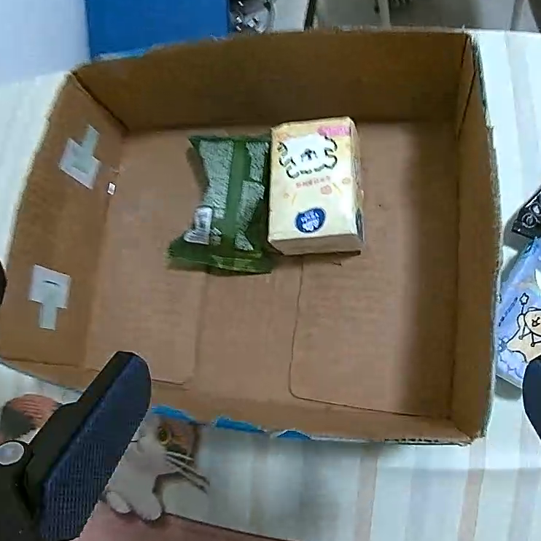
Would moving the green packet at (x=226, y=207) a bit to the right, as the camera sees it, bring it sideways closer to the yellow tissue pack? Answer in JSON. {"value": "yes"}
If I tell someone standing where the camera is to look left of the yellow tissue pack to find the green packet at (x=226, y=207), is that correct advice? Answer in JSON. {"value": "yes"}
